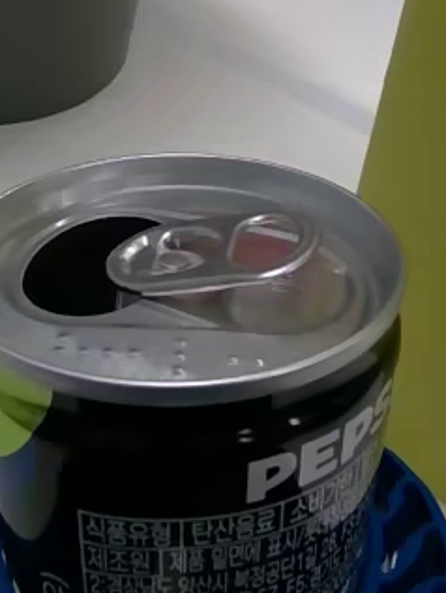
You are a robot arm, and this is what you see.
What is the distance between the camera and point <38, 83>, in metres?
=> Depth: 0.311m.
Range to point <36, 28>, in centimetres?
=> It's roughly 28.9cm from the lens.
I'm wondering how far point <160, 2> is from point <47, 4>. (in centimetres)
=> About 13.9cm, straight-line.
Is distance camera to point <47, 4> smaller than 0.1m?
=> no
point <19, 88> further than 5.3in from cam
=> yes
